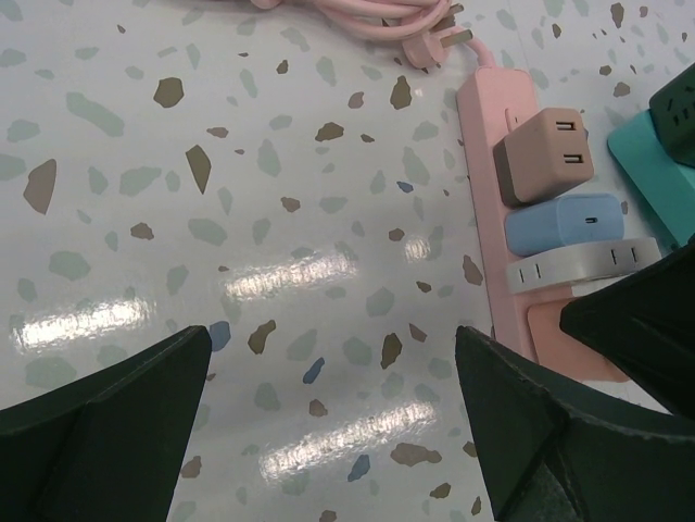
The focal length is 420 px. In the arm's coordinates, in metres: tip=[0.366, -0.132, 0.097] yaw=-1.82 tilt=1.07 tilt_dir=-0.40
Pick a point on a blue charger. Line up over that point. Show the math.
Blue charger: at (582, 218)
Where the gripper would land: (295, 340)
Error right in the picture ≈ 0.132 m
Error up in the picture ≈ 0.059 m
Picture right, in the arm's axes = (cos(yaw), sin(yaw)) = (cos(-1.82), sin(-1.82)) = (-0.247, -0.969)
Picture up, in the arm's axes = (-sin(yaw), cos(yaw)) = (0.969, -0.247)
Move = error right × picture right + error up × picture up = 0.132 × (-0.247, -0.969) + 0.059 × (0.969, -0.247) = (0.025, -0.142) m
Target = tip + move = (0.366, -0.132) + (0.025, -0.142) = (0.391, -0.274) m
Distance to move = √(0.025² + (-0.142)²) = 0.144 m
Lined up already (within 0.02 m)? 0.144 ≥ 0.02, so no
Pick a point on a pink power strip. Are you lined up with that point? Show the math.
Pink power strip: at (495, 98)
Where the gripper would land: (295, 340)
Error right in the picture ≈ 0.118 m
Error up in the picture ≈ 0.149 m
Picture right, in the arm's axes = (cos(yaw), sin(yaw)) = (cos(-1.82), sin(-1.82)) = (-0.247, -0.969)
Picture up, in the arm's axes = (-sin(yaw), cos(yaw)) = (0.969, -0.247)
Move = error right × picture right + error up × picture up = 0.118 × (-0.247, -0.969) + 0.149 × (0.969, -0.247) = (0.115, -0.151) m
Target = tip + move = (0.366, -0.132) + (0.115, -0.151) = (0.481, -0.283) m
Distance to move = √(0.115² + (-0.151)²) = 0.190 m
Lined up (within 0.02 m)? 0.190 ≥ 0.02, so no
